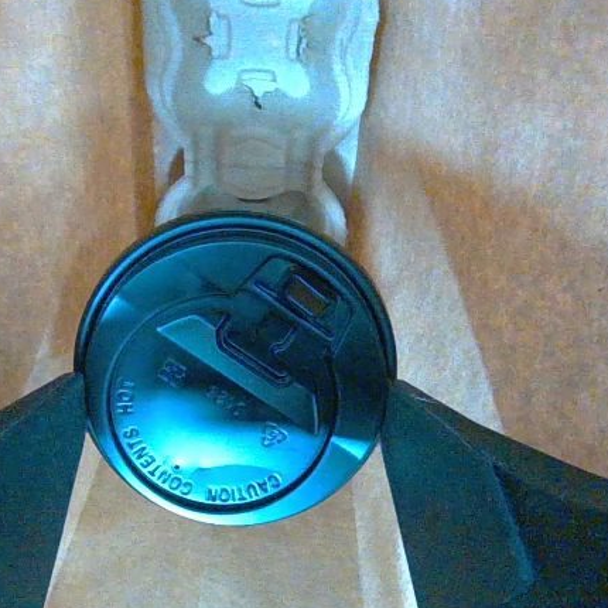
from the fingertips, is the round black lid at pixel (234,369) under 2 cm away yes
